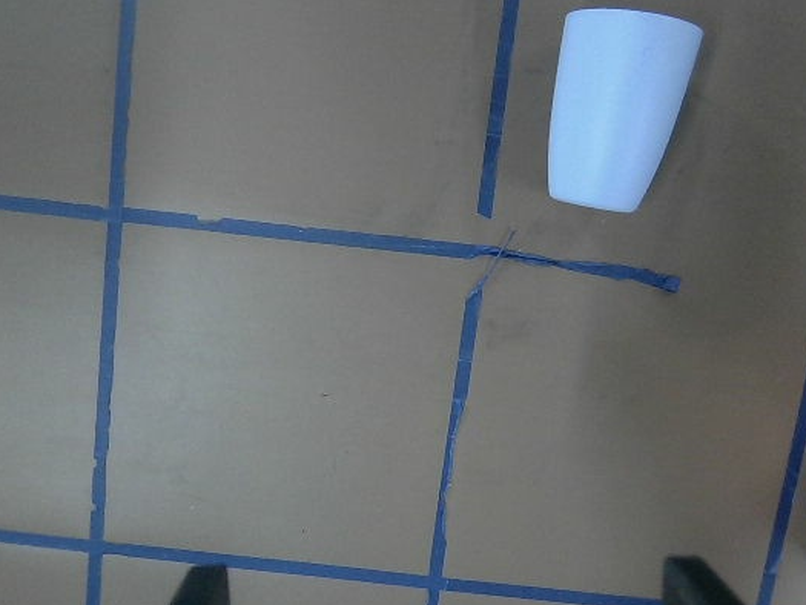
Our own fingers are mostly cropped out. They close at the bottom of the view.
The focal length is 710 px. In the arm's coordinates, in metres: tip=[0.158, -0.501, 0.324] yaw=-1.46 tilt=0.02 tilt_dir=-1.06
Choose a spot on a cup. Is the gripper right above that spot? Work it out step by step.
Cup: pixel (625, 60)
Where the gripper would land: (400, 359)
Gap right in the picture ≈ 0.126 m
Gap up in the picture ≈ 0.176 m
Picture right, in the arm's axes = (cos(yaw), sin(yaw)) = (cos(-1.46), sin(-1.46)) = (0.111, -0.994)
Picture up, in the arm's axes = (-sin(yaw), cos(yaw)) = (0.994, 0.111)
Move = gap right · picture right + gap up · picture up = 0.126 · (0.111, -0.994) + 0.176 · (0.994, 0.111) = (0.189, -0.106) m
Goal = tip + move = (0.158, -0.501) + (0.189, -0.106) = (0.347, -0.607) m
Length of the move = √(0.189² + (-0.106)²) = 0.217 m
Lined up (within 0.02 m)? 0.217 ≥ 0.02, so no
